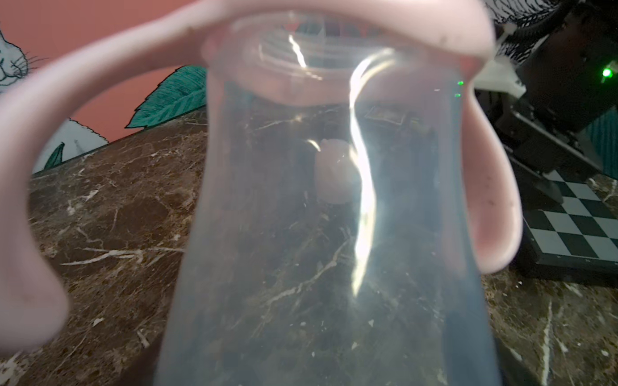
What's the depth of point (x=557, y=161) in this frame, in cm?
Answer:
Point (x=557, y=161) sits about 18 cm away.
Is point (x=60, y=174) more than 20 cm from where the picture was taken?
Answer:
Yes
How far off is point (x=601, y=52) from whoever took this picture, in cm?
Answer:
It's 16 cm away.
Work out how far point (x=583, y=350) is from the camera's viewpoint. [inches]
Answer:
The depth is 12 in.
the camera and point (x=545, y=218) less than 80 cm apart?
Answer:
Yes
